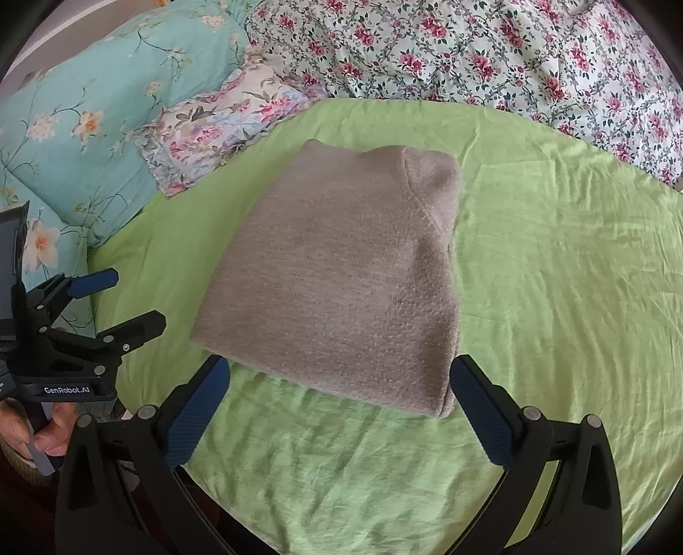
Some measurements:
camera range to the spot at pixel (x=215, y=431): 7.6 in.
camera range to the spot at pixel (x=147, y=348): 10.5 in.
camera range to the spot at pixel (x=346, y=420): 7.2 in.
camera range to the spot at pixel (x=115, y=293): 13.5 in.
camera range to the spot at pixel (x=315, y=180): 10.5 in.
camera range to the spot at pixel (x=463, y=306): 8.6 in.
